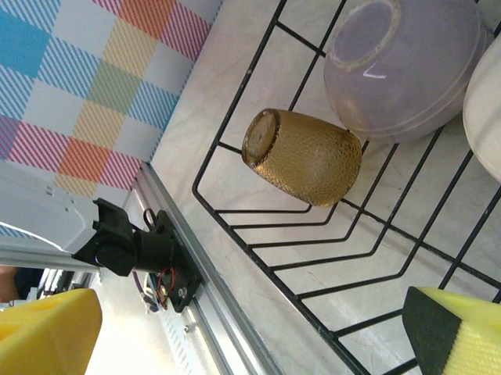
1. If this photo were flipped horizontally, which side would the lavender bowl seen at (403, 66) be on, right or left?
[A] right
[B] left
B
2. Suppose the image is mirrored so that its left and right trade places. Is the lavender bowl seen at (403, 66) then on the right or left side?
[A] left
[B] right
A
